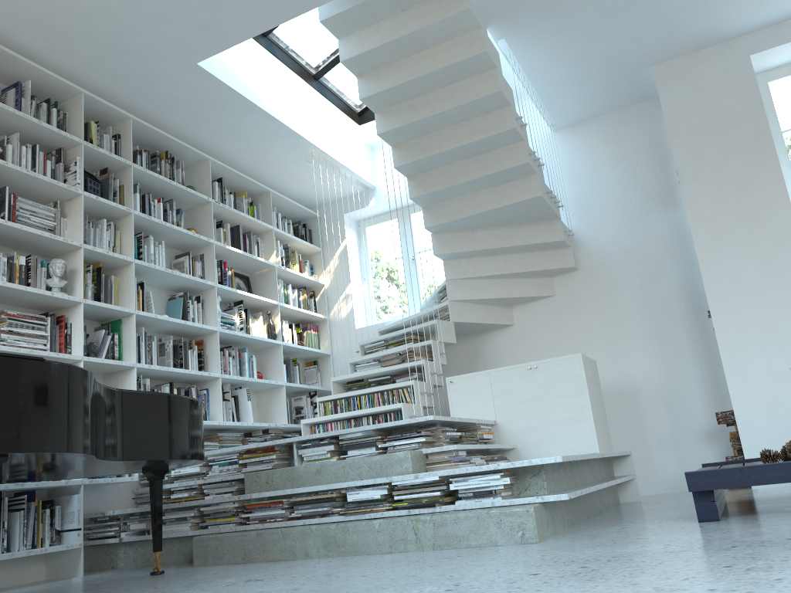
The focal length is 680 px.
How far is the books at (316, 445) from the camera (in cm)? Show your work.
Opposite edges: (301, 448), (339, 444)
Real span ≈ 23.6 cm
Span in the image = √((339 - 301)² + (448 - 444)²) = 38 px
Depth = focal length · real span / span in the image = 680 · 23.6 / 38 = 422.3 cm
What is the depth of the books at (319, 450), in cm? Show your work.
Opposite edges: (298, 452), (339, 448)
Real span ≈ 25.5 cm
Span in the image = √((339 - 298)² + (452 - 448)²) = 41 px
Depth = focal length · real span / span in the image = 680 · 25.5 / 41 = 422.9 cm
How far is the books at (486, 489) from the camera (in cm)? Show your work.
Opposite edges: (457, 490), (511, 487)
Real span ≈ 25.7 cm
Span in the image = √((511 - 457)² + (490 - 487)²) = 54 px
Depth = focal length · real span / span in the image = 680 · 25.7 / 54 = 323.6 cm
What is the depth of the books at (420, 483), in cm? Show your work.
Opposite edges: (397, 484), (448, 482)
Real span ≈ 25.0 cm
Span in the image = √((448 - 397)² + (484 - 482)²) = 51 px
Depth = focal length · real span / span in the image = 680 · 25.0 / 51 = 333.3 cm
